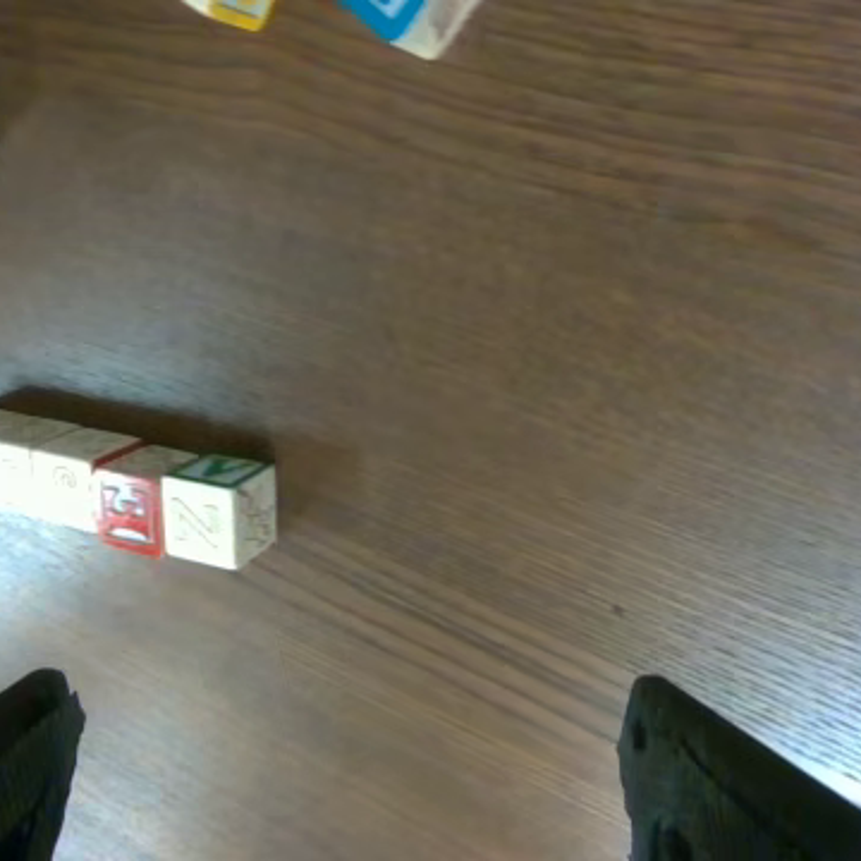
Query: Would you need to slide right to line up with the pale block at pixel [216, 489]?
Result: no
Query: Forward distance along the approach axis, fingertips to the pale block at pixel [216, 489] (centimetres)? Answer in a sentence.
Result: The fingertips would draw level with the pale block at pixel [216, 489] after a forward move of 15.6 centimetres.
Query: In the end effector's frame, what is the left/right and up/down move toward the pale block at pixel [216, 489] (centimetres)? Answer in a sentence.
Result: To center the pale block at pixel [216, 489] on the tool axis, the gripper moves 4.4 centimetres to the left and 5.5 centimetres down.
